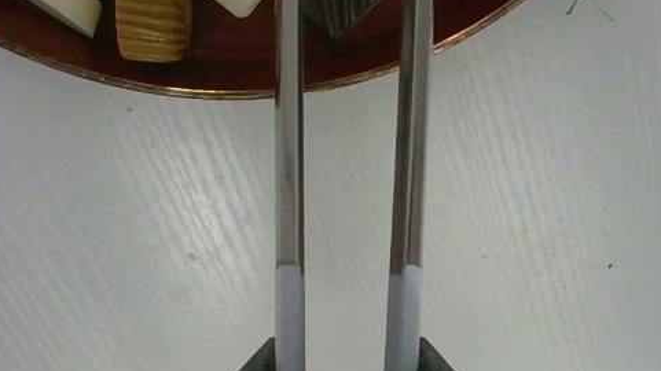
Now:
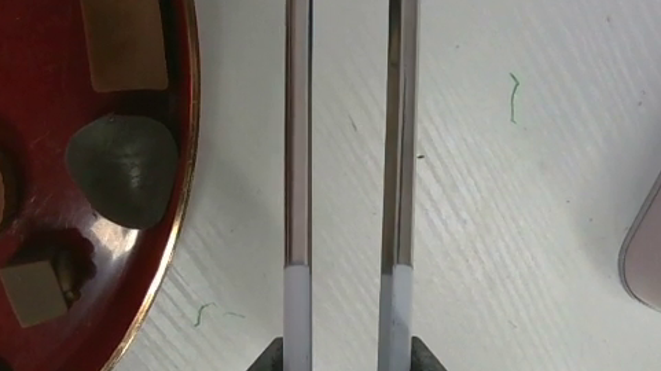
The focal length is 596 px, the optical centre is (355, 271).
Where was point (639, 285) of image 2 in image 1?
out of view
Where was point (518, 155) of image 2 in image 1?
out of view
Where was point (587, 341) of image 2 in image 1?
out of view
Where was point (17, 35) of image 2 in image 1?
out of view
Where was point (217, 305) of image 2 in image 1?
out of view
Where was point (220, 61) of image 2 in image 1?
out of view
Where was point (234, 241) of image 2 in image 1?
out of view
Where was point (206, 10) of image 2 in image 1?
out of view
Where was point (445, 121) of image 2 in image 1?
out of view
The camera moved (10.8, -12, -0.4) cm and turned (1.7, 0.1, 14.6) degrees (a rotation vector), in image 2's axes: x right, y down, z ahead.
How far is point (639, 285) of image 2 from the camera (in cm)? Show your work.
Match in image 1: out of view, so can't triangulate
Depth by eye ≈ 23.0 cm
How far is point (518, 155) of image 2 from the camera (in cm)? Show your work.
Match in image 1: out of view, so can't triangulate
Depth by eye ≈ 21.7 cm
